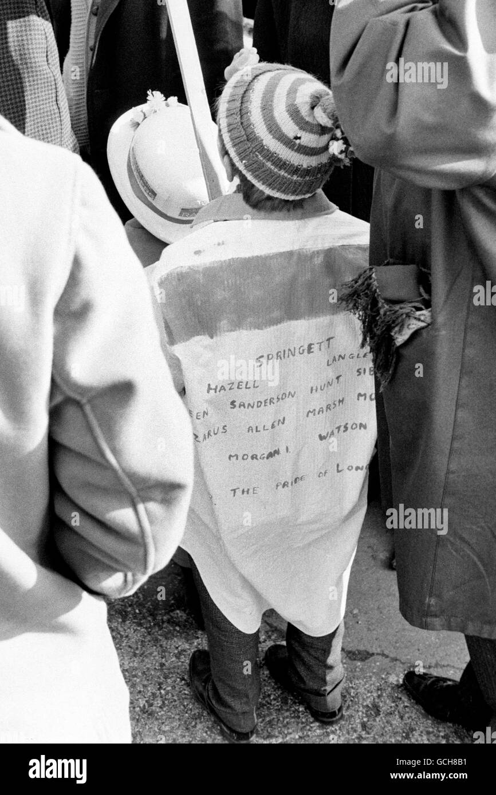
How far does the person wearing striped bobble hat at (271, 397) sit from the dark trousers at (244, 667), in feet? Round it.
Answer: about 2 ft
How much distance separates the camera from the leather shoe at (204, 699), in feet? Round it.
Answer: about 8 ft
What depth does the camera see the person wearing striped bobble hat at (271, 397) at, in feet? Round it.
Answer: about 7 ft
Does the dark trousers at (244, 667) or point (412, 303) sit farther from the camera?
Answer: the dark trousers at (244, 667)
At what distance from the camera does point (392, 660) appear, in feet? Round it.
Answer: about 9 ft
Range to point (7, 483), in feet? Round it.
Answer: about 5 ft
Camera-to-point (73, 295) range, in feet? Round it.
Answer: about 5 ft
